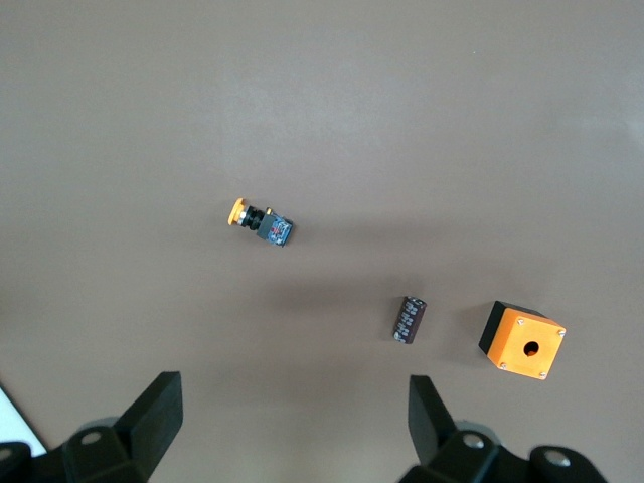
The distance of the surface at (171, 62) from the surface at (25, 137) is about 216 mm.
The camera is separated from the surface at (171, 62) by 490 mm.
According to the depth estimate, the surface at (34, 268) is 536 mm from the camera.
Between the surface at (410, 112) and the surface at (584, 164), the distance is 253 mm.
